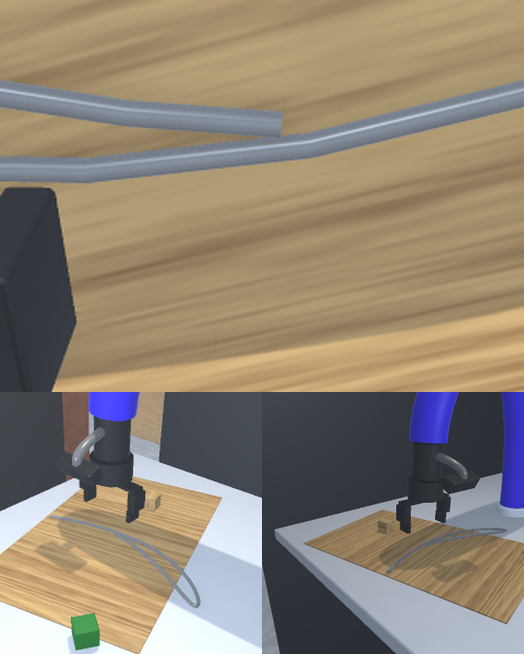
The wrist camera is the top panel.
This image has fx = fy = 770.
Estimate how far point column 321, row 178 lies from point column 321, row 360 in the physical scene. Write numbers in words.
Two inches.
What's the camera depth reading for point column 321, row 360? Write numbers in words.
Eight inches.
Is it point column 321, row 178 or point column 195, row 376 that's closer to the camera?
Point column 321, row 178.
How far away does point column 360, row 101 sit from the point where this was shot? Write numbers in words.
Six inches.
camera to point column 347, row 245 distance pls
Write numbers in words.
Seven inches.
